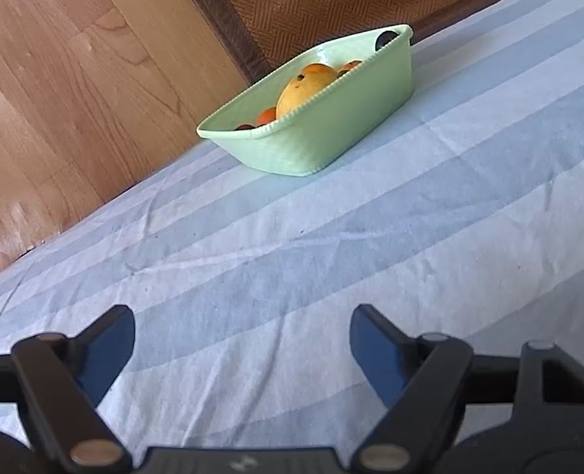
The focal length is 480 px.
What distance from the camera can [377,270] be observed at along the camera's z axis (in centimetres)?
24.7

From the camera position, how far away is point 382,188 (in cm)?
30.1

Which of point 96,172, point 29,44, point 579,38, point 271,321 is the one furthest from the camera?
point 96,172

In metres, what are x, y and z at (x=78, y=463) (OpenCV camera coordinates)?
(-0.027, 0.030, 0.054)

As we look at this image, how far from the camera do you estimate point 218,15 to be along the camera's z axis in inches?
22.31

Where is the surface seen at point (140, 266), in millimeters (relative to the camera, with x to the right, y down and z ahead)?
(-126, 26, 394)

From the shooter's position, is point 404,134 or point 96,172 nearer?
point 404,134

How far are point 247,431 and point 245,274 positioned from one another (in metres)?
0.116

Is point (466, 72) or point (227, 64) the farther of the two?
point (227, 64)

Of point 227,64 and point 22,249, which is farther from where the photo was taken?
point 22,249

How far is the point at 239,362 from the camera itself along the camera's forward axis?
0.245 m

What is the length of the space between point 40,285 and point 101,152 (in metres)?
0.236

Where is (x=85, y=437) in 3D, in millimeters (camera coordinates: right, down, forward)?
(-28, 29, 59)

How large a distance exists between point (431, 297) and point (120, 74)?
54.3 cm

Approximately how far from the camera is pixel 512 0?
18.26 inches

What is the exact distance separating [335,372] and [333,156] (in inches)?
7.73

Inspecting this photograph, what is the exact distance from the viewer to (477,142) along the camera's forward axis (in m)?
0.286

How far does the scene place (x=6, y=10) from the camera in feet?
1.747

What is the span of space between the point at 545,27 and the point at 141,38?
48.6cm

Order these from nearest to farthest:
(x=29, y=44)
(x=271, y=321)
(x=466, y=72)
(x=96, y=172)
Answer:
(x=271, y=321)
(x=466, y=72)
(x=29, y=44)
(x=96, y=172)

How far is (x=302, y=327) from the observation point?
0.243 meters

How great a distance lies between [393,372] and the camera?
4.11 inches

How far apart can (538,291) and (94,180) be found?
24.80 inches
